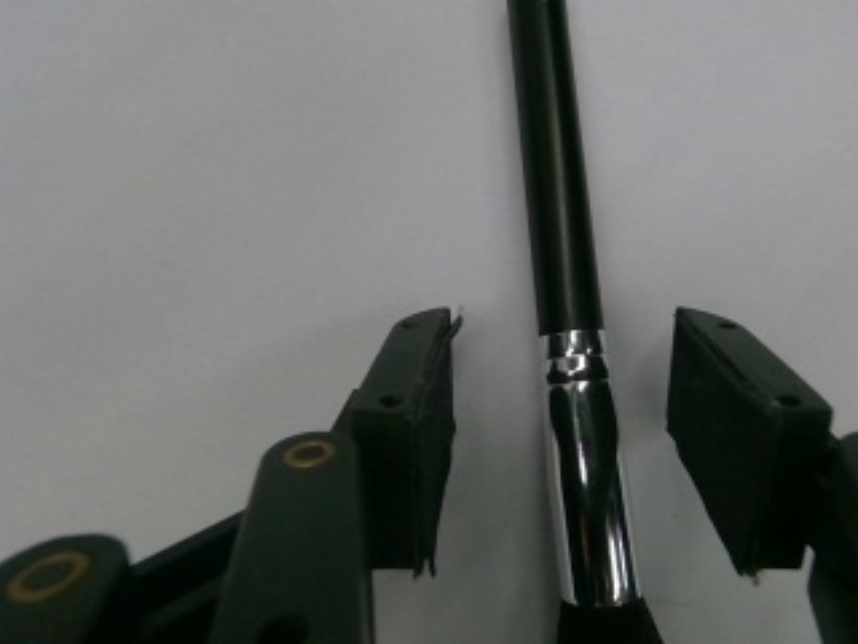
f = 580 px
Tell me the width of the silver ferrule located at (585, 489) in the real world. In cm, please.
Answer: 1.0 centimetres
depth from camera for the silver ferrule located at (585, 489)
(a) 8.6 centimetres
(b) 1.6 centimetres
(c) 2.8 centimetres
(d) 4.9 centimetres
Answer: (a) 8.6 centimetres
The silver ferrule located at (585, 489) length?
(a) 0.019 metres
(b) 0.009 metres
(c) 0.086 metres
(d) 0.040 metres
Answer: (d) 0.040 metres
